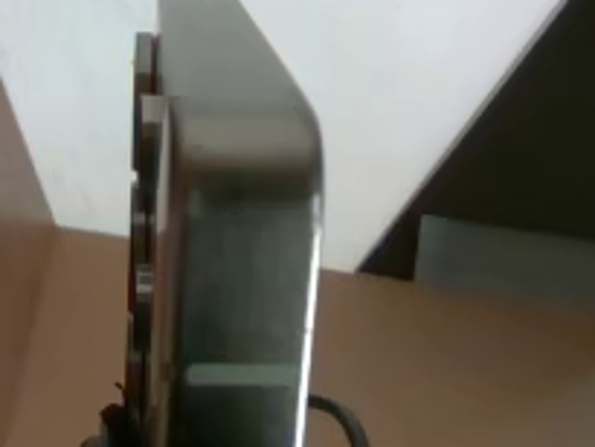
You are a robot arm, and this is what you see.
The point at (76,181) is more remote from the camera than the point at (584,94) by 13.0 cm.
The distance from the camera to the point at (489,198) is 105.7 cm.
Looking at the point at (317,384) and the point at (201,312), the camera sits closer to the point at (201,312).
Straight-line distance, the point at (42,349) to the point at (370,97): 56.9 cm.
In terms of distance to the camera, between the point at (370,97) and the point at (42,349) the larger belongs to the point at (42,349).
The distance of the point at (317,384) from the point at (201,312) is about 102.0 cm.
